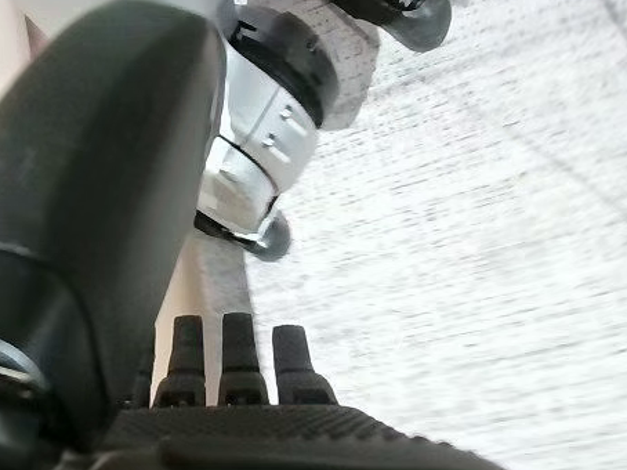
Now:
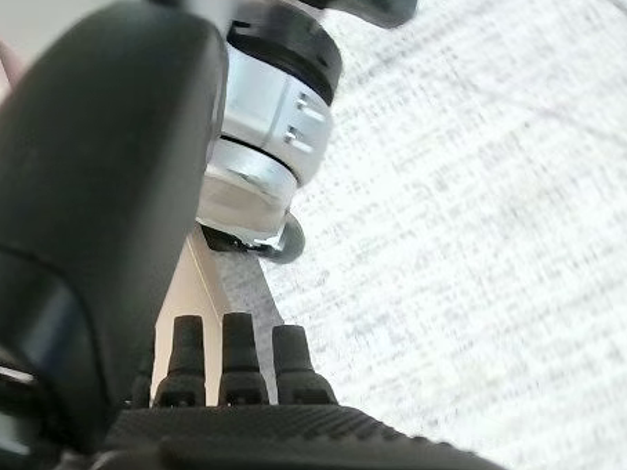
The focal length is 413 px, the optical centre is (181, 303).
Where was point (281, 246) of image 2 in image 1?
[266, 243]
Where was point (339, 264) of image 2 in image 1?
[318, 272]
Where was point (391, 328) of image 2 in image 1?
[353, 341]
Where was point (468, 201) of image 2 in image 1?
[452, 236]
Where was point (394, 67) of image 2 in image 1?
[411, 91]
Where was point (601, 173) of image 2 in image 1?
[582, 235]
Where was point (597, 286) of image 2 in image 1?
[552, 341]
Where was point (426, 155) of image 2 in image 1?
[422, 184]
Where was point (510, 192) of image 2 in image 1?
[492, 236]
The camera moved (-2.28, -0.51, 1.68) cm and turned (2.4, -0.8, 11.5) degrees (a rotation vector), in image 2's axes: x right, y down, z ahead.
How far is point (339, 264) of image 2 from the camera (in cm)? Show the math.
Match in image 1: (318, 272)
Lens distortion: small
Without the rotation = (318, 272) rotated by (-2.4, 0.8, -11.5) degrees = (317, 262)
Disparity in x = 317 − 339 = -22 px
Pixels from centre = 317 − 181 = 136 px
Depth = (focal length × move right − pixels from centre × move ahead) ÷ disparity = (413 × (-2.28) − 136 × 1.68) ÷ (-22) = (-941.64 − 228.48) ÷ (-22) = -1170.12 ÷ (-22) = 53.2 cm
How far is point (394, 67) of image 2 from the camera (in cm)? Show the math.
Match in image 1: (411, 91)
Lens distortion: small
Without the rotation = (411, 91) rotated by (-2.4, 0.8, -11.5) degrees = (369, 70)
Disparity in x = 369 − 394 = -25 px
Pixels from centre = 369 − 181 = 188 px
Depth = (focal length × move right − pixels from centre × move ahead) ÷ disparity = (413 × (-2.28) − 188 × 1.68) ÷ (-25) = (-941.64 − 315.84) ÷ (-25) = -1257.48 ÷ (-25) = 50.3 cm
